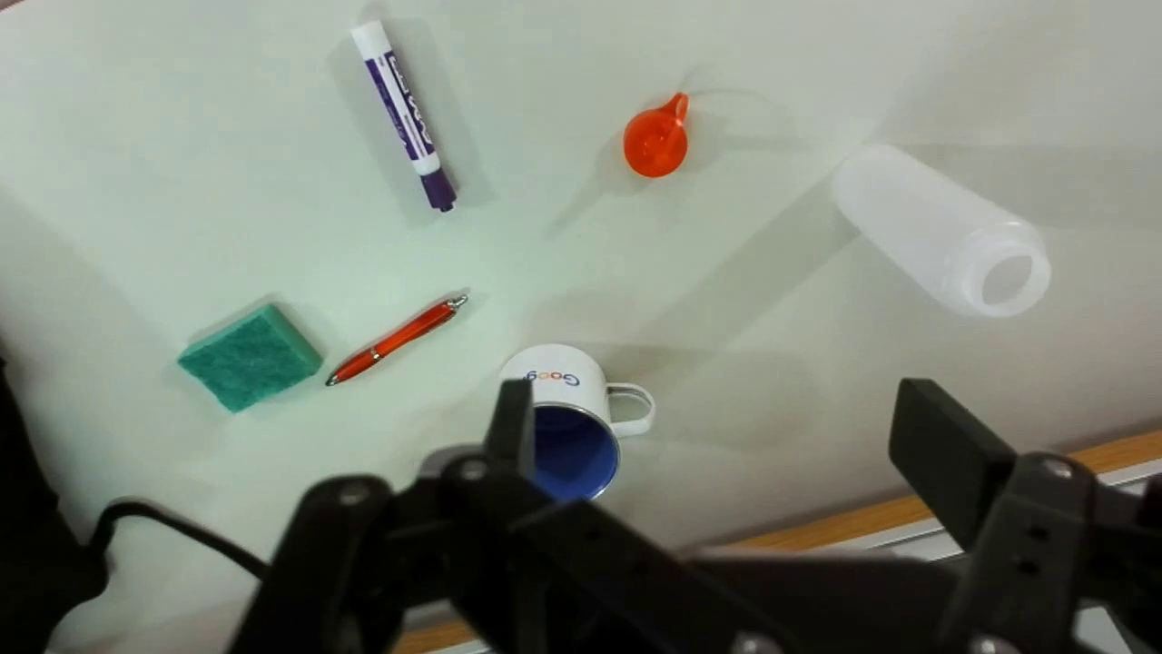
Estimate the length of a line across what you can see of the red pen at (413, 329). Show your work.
Physical size ≈ 13.0 cm
Edges: (327, 382), (467, 297)
Apparent size = √((467 − 327)² + (382 − 297)²) = 164 px
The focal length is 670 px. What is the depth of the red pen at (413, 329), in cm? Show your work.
Depth = focal length × physical size ÷ apparent size = 670 × 13.0 ÷ 164 = 53.1 cm
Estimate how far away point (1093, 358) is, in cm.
53.4
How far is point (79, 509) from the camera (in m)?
0.58
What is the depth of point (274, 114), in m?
0.42
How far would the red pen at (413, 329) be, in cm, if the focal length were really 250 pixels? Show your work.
Depth = focal length × physical size ÷ apparent size = 250 × 13.0 ÷ 164 = 19.8 cm
